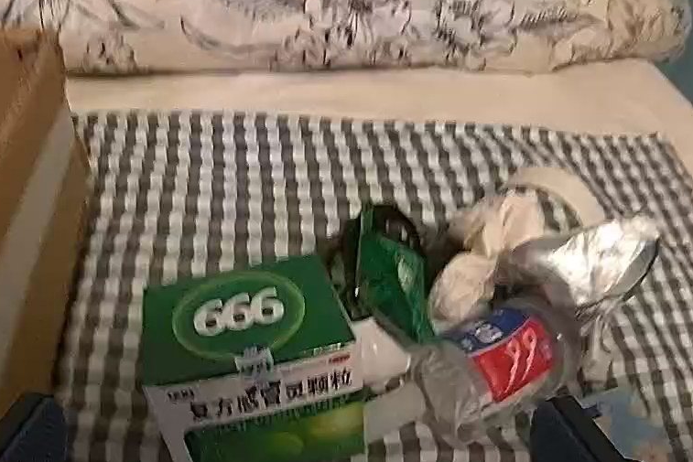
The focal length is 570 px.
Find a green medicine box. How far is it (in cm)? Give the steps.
Pixel: (249, 356)
Opposite edges: (145, 393), (356, 351)
Span in the image = sqrt((356 - 145)^2 + (393 - 351)^2) = 215 px
Actual span: about 8.8 cm
Distance = focal length * actual span / span in the image = 570 * 8.8 / 215 = 23.3 cm
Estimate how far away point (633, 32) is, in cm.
57.5
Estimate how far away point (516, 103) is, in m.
0.536
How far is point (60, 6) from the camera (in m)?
0.447
